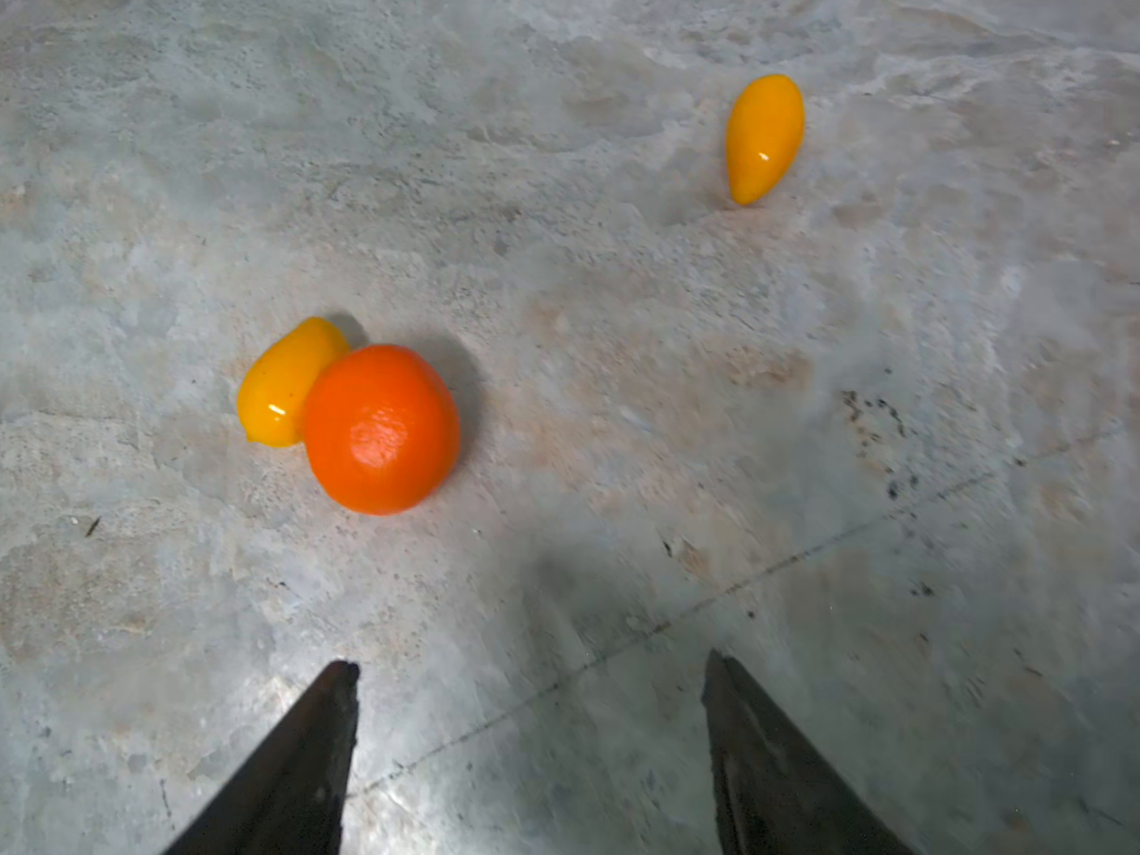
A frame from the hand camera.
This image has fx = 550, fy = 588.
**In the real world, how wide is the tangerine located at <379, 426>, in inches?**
I'd estimate 1.6 in.

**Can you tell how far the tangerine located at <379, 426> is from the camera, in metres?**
Close to 0.142 m.

